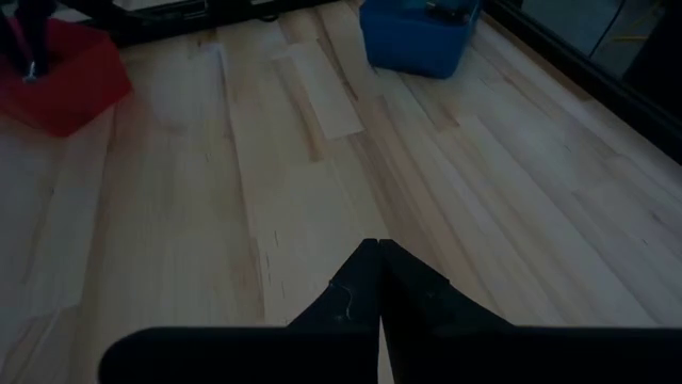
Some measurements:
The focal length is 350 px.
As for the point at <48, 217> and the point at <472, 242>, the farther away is the point at <48, 217>.
